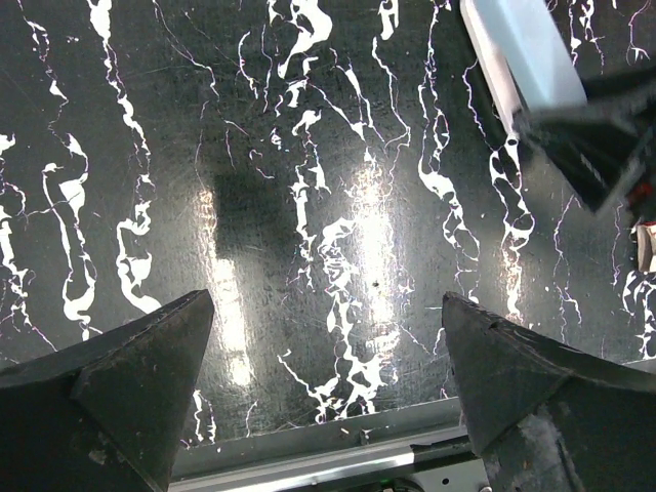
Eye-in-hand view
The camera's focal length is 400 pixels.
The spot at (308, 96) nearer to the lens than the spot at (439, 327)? Yes
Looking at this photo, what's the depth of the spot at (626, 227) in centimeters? 32.2 centimeters, roughly.
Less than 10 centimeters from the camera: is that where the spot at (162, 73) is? No
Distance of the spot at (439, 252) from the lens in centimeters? Somewhere near 30.1 centimeters.
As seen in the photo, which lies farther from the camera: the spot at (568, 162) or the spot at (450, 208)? The spot at (450, 208) is deeper.
